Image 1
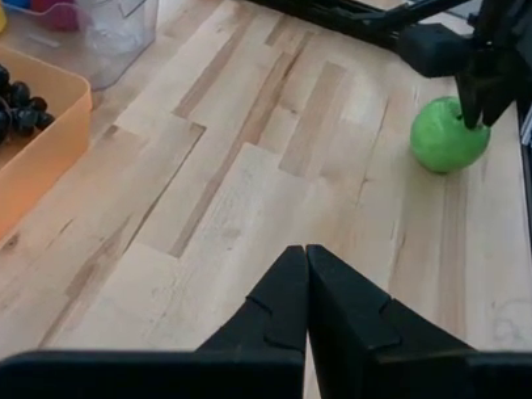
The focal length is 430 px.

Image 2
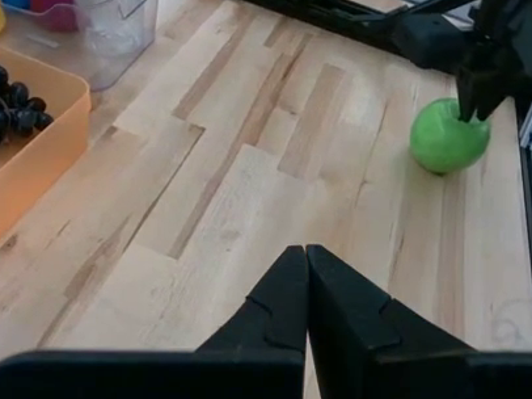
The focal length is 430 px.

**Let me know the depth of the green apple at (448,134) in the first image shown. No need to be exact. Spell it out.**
four hundred thirty-four millimetres

